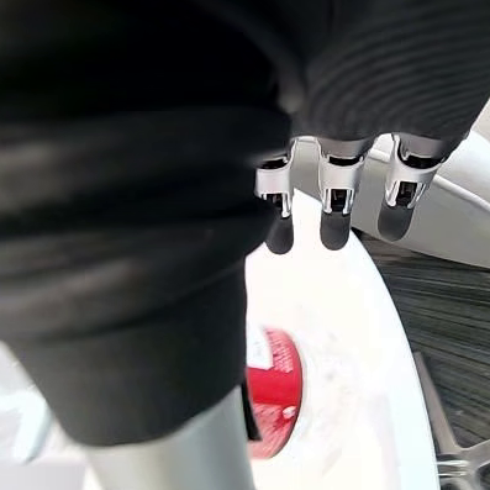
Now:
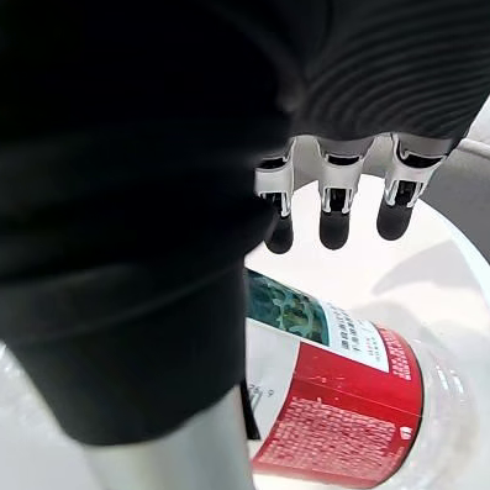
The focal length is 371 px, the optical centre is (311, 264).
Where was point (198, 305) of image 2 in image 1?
on the gripper
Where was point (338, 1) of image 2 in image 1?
on the gripper
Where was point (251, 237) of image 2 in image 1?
on the gripper
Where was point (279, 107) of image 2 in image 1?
on the gripper
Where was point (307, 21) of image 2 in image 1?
on the gripper
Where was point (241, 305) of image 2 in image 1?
on the gripper
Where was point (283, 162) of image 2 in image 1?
on the gripper
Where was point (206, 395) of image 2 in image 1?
on the gripper
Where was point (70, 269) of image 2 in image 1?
on the gripper
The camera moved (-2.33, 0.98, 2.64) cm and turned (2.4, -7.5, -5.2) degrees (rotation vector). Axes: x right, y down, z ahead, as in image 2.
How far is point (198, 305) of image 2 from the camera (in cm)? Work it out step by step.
Match in image 1: it moves with the camera, so can't triangulate
Depth by eye ≈ 5.4 cm
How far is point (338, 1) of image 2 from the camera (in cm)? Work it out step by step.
Match in image 1: it moves with the camera, so can't triangulate
Depth by eye ≈ 4.7 cm
